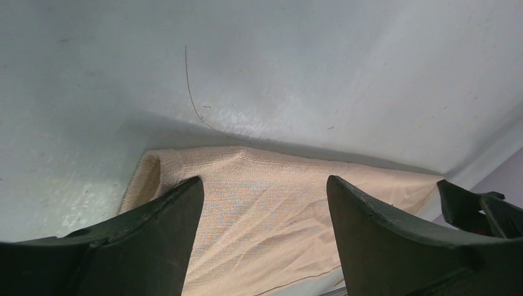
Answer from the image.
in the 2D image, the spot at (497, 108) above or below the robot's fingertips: above
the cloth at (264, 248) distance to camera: 25.8 centimetres
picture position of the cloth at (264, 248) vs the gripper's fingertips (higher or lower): lower
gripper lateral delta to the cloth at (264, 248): 0.3 centimetres right
